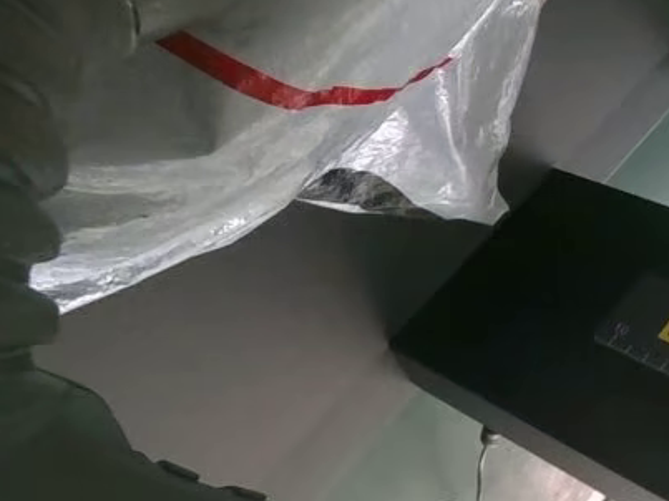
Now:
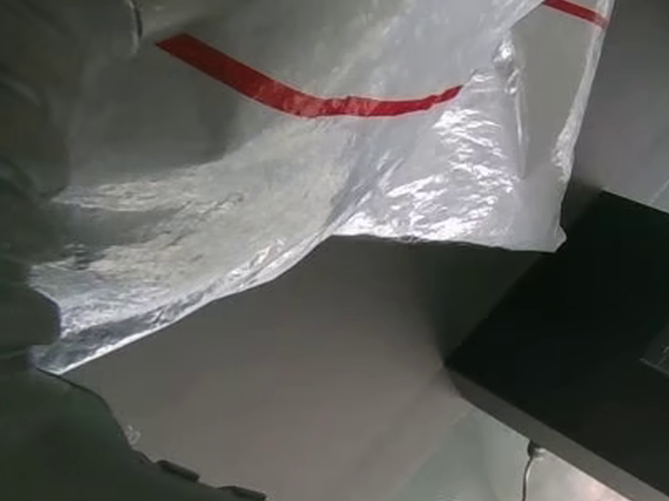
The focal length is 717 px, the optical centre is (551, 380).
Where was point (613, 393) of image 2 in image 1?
[564, 372]
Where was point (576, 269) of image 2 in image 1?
[528, 246]
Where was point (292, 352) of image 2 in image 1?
[222, 328]
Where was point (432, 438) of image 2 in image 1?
[379, 424]
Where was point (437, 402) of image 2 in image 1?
[383, 385]
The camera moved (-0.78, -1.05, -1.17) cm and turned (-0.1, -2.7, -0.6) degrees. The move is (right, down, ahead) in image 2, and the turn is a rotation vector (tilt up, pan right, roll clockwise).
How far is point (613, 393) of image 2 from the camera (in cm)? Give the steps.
Same point in image 1: (564, 372)
Lens distortion: small
Without the rotation = (564, 372) rotated by (0.1, 2.7, 0.6) degrees = (598, 371)
Shift in y = 371 − 393 = -22 px
Pixels from centre = 371 − 380 = -9 px
Depth = (focal length × move down − pixels from centre × move ahead) ÷ shift = (717 × (-1.05) − (-9) × (-1.17)) ÷ (-22) = (-752.85 − 10.53) ÷ (-22) = -763.38 ÷ (-22) = 34.7 cm
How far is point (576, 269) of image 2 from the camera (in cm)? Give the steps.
Same point in image 1: (528, 246)
Lens distortion: small
Without the rotation = (528, 246) rotated by (0.1, 2.7, 0.6) degrees = (563, 245)
Shift in y = 245 − 269 = -24 px
Pixels from centre = 245 − 380 = -135 px
Depth = (focal length × move down − pixels from centre × move ahead) ÷ shift = (717 × (-1.05) − (-135) × (-1.17)) ÷ (-24) = (-752.85 − 157.95) ÷ (-24) = -910.8 ÷ (-24) = 37.9 cm
